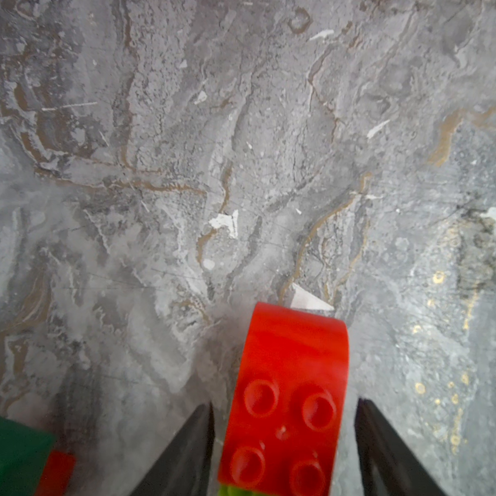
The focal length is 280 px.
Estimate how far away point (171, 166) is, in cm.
12.9
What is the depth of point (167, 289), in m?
0.120
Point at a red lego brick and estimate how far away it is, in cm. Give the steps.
Location: (285, 418)
Opposite edges: (235, 393), (341, 414)
Size in pixels = √((341 − 235)² + (414 − 393)²) = 108 px
Actual size ≈ 3.0 cm
Depth = focal length × actual size / size in pixels = 280 × 3.0 / 108 = 7.8 cm
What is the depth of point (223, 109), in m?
0.134
